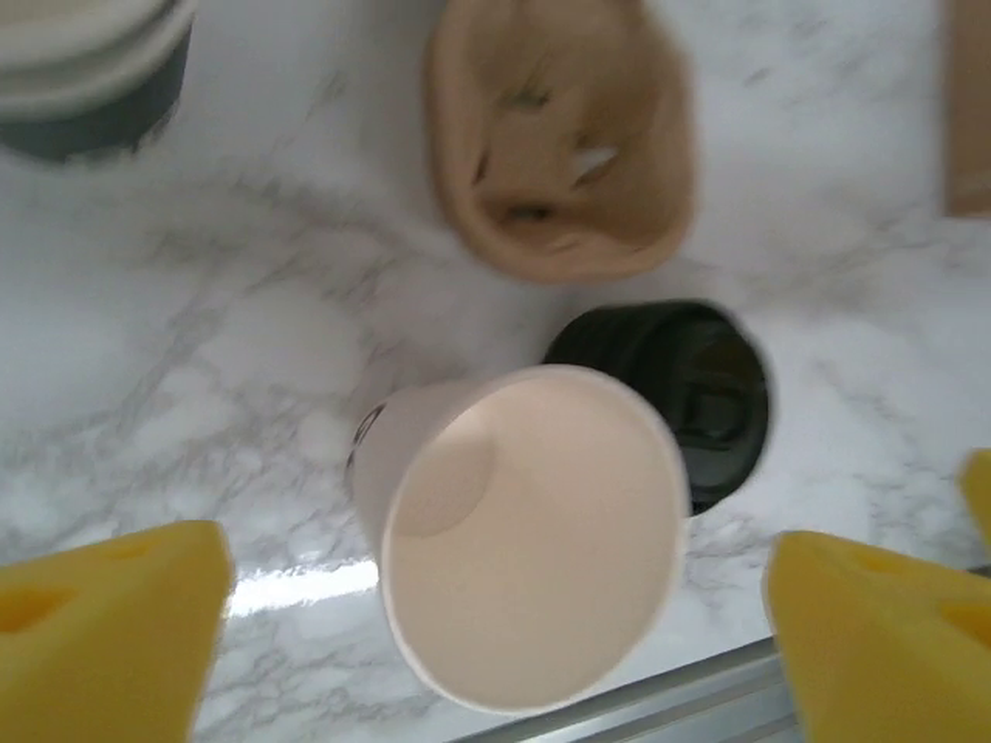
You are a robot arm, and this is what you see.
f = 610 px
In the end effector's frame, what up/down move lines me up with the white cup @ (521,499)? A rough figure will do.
Down 9 cm.
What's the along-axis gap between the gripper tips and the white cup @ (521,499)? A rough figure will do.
Approx. 12 cm.
